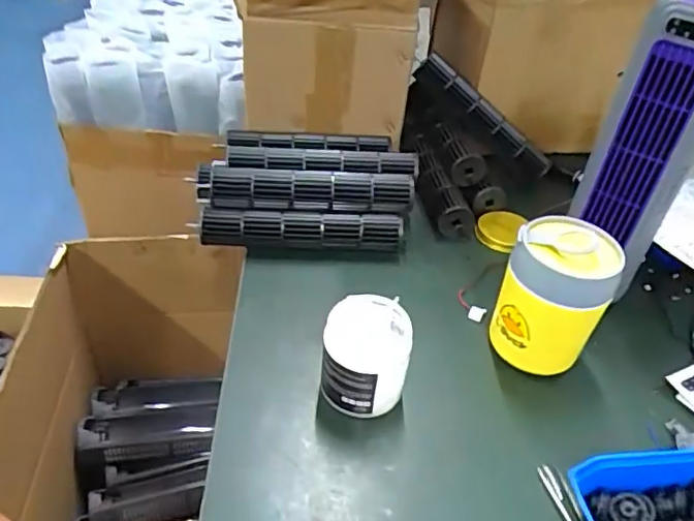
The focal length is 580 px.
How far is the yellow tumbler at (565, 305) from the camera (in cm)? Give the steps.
Edges: (583, 220), (529, 373)
True size: about 15.2 cm
Size in the image = sqrt((583 - 529)^2 + (373 - 220)^2) = 162 px
Depth = focal length * true size / size in the image = 580 * 15.2 / 162 = 54.4 cm
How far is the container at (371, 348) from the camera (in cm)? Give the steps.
Edges: (366, 293), (366, 418)
True size: about 10.9 cm
Size in the image = 418 - 293 = 125 px
Depth = focal length * true size / size in the image = 580 * 10.9 / 125 = 50.6 cm
